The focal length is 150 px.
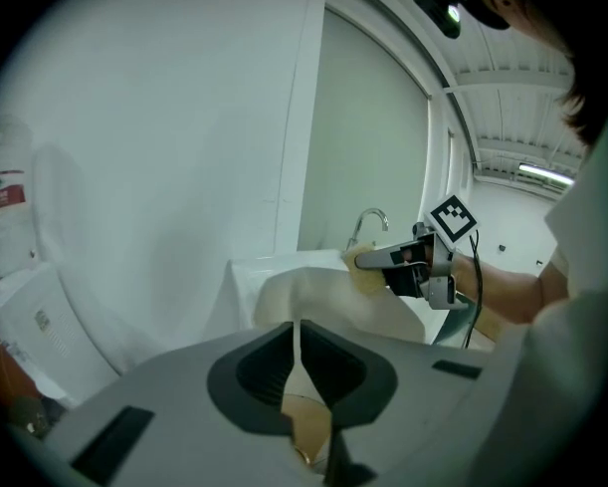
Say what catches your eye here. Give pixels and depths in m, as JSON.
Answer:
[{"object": "pan", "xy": [313, 294], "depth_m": 0.385}]

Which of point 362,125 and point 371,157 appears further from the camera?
point 371,157

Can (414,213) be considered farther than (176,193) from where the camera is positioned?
Yes

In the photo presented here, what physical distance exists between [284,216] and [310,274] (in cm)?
23.9

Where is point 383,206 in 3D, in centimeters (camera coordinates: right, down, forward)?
(58.6, -27.2, 102.5)

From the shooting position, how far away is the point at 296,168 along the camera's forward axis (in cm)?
49.2

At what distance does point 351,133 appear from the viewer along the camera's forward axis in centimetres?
70.9

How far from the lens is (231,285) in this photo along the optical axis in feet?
1.65

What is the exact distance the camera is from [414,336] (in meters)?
0.20

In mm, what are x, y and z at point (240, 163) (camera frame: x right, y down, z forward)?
(-192, -244, 406)

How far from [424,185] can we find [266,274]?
188.6 centimetres

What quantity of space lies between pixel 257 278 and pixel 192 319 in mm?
335

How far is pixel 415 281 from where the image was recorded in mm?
202

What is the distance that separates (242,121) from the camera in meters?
0.36

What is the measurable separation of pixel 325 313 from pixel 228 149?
536 mm

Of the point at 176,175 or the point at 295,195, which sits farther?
the point at 295,195

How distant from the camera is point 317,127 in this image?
61.5cm

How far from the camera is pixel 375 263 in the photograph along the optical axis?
0.731 ft
